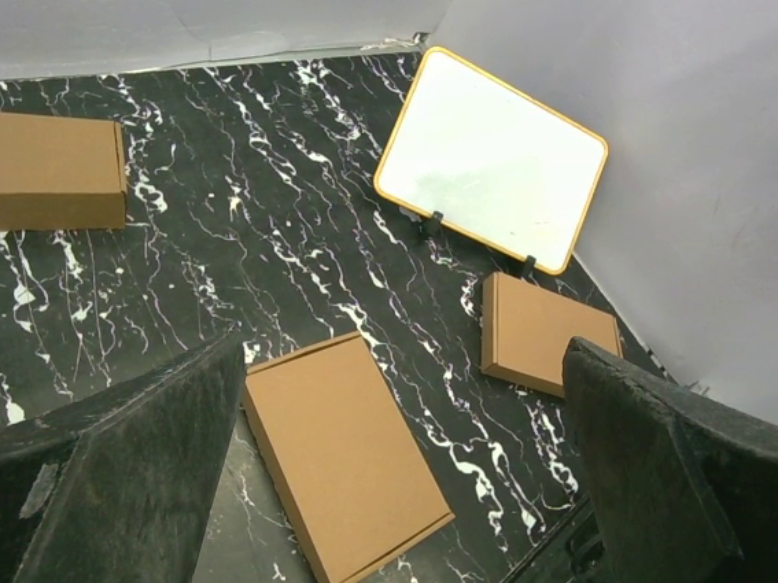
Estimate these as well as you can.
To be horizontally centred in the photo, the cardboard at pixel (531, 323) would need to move left.
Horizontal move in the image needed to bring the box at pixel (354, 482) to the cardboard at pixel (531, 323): right.
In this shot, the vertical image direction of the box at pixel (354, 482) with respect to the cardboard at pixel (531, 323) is down.
